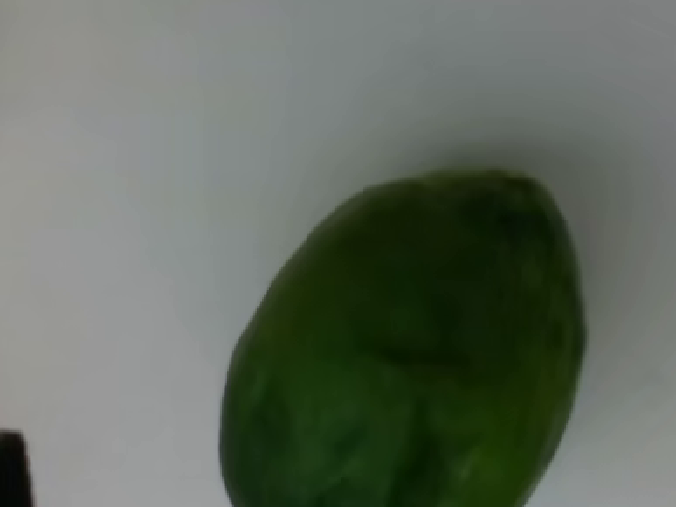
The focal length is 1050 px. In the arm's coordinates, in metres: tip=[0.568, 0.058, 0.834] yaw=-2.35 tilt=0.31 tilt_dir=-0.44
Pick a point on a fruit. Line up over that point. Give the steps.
Fruit: pixel (404, 375)
Where the gripper would land: (420, 383)
Error right in the image ≈ -0.002 m
Error up in the image ≈ 0.001 m
Image right, in the arm's axes = (cos(yaw), sin(yaw)) = (cos(-2.35), sin(-2.35)) = (-0.703, -0.711)
Image up, in the arm's axes = (-sin(yaw), cos(yaw)) = (0.711, -0.703)
Move = error right × image right + error up × image up = -0.002 × (-0.703, -0.711) + 0.001 × (0.711, -0.703) = (0.002, 0.001) m
Target = tip + move = (0.568, 0.058) + (0.002, 0.001) = (0.570, 0.059) m
Distance to move = √(0.002² + 0.001²) = 0.002 m
Lined up already (within 0.02 m)? 0.002 < 0.02, so yes
